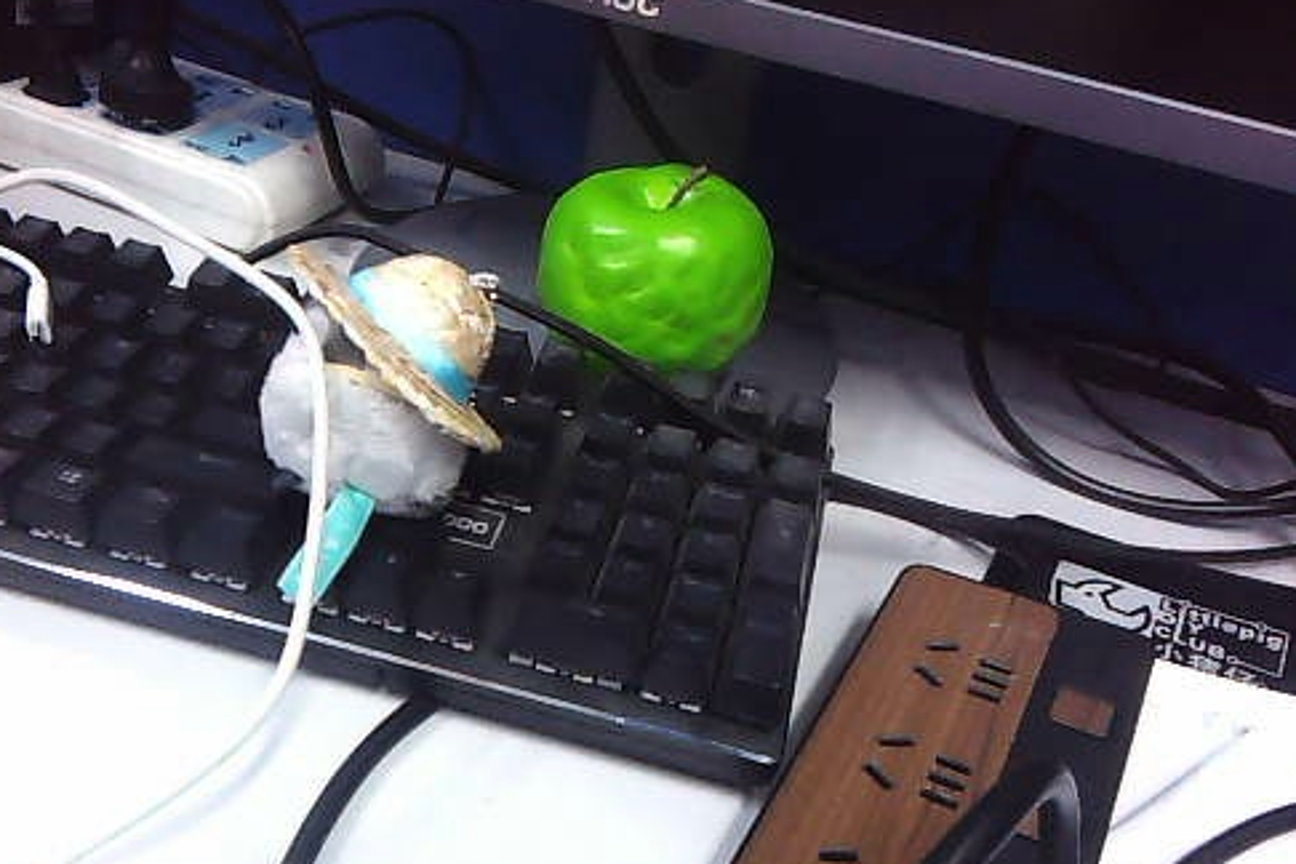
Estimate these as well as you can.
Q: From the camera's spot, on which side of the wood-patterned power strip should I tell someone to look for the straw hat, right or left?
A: left
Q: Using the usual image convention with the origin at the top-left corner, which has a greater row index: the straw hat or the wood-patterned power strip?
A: the wood-patterned power strip
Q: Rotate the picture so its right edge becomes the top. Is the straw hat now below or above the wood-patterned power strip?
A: below
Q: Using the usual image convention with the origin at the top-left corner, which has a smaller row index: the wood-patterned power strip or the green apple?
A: the green apple
